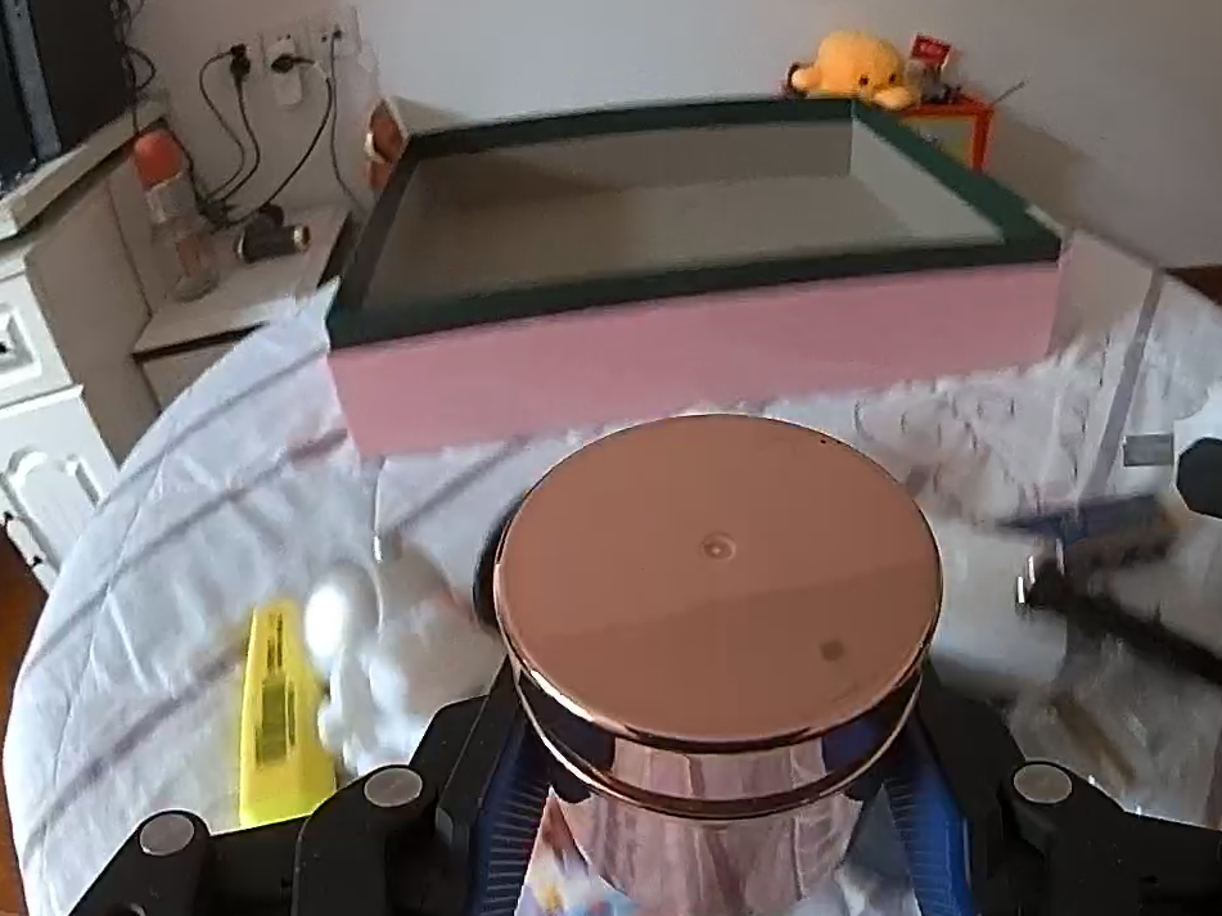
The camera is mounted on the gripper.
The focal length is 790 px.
If x were measured rightward from the left edge, which of the yellow plush and the image centre would have the higher x, the object or the centre?
Answer:
The object
Someone directly in front of the camera, looking back at it, wants to face the yellow plush. Should they turn right or left?
Answer:
Left
